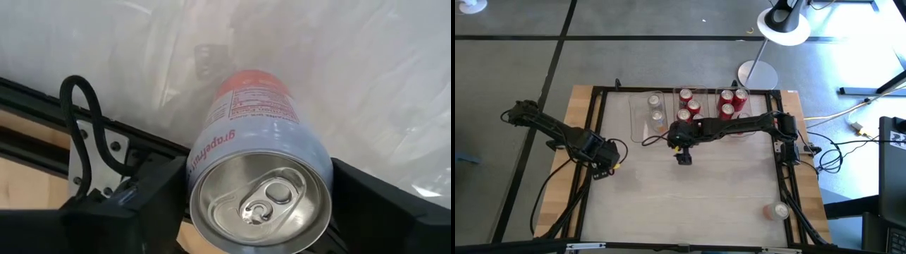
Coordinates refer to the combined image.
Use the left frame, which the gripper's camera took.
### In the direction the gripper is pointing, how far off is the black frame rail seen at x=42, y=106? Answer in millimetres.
100 millimeters

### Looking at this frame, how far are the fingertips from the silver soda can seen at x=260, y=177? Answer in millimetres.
24 millimeters

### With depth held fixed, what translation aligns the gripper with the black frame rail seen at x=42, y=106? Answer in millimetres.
176 millimeters to the left, 6 millimeters up

